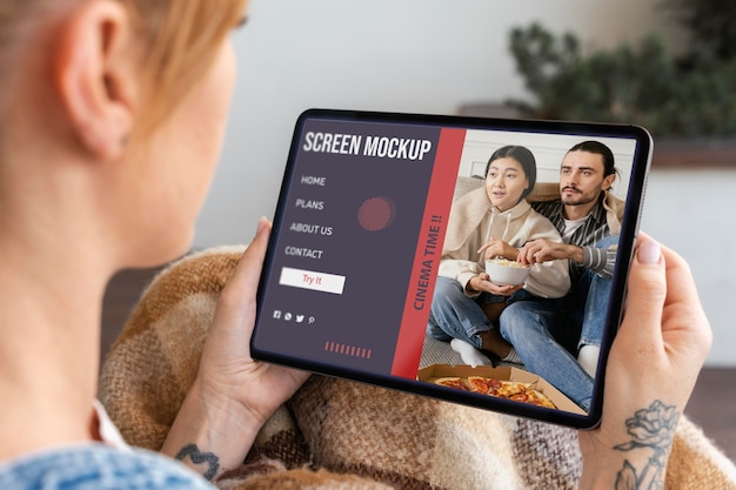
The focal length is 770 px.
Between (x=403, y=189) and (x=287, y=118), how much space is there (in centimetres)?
194

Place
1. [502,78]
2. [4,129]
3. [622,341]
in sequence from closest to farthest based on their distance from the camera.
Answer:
[4,129] < [622,341] < [502,78]

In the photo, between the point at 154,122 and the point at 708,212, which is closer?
the point at 154,122

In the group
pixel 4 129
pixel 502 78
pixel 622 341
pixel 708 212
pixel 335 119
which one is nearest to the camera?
pixel 4 129

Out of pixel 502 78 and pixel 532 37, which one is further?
pixel 502 78

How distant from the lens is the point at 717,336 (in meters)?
2.04

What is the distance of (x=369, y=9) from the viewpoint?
8.25ft

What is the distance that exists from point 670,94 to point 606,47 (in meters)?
0.51

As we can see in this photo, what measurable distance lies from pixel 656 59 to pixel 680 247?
1.62 feet

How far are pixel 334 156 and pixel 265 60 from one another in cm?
191

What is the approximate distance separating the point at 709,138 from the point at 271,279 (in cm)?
161

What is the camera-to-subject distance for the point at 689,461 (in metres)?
0.70

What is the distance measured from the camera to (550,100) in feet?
6.82

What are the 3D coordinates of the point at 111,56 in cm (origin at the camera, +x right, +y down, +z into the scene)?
(-11, -8, 34)

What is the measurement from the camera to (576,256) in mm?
631

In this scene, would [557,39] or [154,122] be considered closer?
[154,122]

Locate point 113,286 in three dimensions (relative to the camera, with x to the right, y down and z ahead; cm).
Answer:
(-75, 12, 227)

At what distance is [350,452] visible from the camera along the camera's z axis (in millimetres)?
697

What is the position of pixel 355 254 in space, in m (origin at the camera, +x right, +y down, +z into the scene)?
(-0.01, 0.01, 0.70)

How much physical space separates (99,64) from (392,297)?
0.40m

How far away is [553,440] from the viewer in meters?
0.71

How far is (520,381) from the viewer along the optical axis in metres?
0.64

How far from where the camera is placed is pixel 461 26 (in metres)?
2.50
